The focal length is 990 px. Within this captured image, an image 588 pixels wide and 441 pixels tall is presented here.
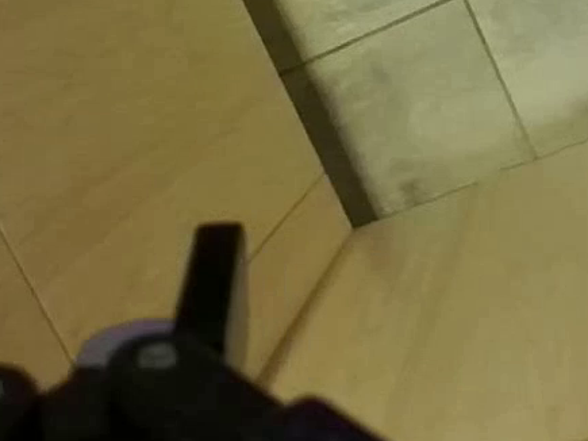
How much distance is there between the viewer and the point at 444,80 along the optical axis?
123.6 centimetres

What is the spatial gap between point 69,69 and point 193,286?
70.5 cm

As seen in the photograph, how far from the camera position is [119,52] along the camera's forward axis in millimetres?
882

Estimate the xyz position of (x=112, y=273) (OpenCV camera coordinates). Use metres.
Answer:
(-0.136, 0.040, 0.759)

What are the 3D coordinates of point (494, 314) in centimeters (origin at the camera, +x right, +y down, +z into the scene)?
(15.7, 7.3, 77.9)

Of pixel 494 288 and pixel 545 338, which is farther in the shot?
pixel 494 288

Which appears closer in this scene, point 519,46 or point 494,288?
point 494,288

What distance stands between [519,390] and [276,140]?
0.533 metres

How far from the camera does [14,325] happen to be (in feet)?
2.123

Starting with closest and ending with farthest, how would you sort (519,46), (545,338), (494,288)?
(545,338), (494,288), (519,46)

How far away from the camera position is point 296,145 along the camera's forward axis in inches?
45.54

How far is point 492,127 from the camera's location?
123.7 cm

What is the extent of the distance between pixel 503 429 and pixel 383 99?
71.6 centimetres

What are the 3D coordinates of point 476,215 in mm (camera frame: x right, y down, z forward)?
(194, -6, 1046)

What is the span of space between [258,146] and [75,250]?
366mm

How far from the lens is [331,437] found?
0.309 ft

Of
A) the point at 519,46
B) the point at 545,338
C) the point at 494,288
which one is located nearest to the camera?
the point at 545,338

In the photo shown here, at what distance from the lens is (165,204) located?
85.8cm

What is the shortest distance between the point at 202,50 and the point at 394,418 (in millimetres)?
492

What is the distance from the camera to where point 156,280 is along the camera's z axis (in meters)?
0.805

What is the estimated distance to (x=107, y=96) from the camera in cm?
84.0

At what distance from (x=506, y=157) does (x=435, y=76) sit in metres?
0.136
